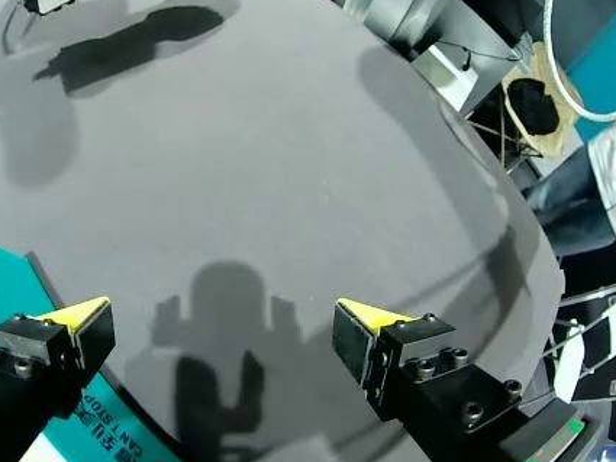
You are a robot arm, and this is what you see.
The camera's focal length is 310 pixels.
Q1. distance camera the surface at (131,47)
[A] 8.4 inches
[B] 12.2 inches
A1. B

Q2. How far away does the surface at (154,451) sit from the point where this was shot?
[A] 4.1 inches
[B] 1.2 inches
[C] 7.5 inches
[D] 2.3 inches
A2. C

Q3. Tell me the distance between the camera and the surface at (252,377).
[A] 23.0 inches
[B] 4.8 inches
[C] 10.6 inches
[D] 50.1 inches
A3. C

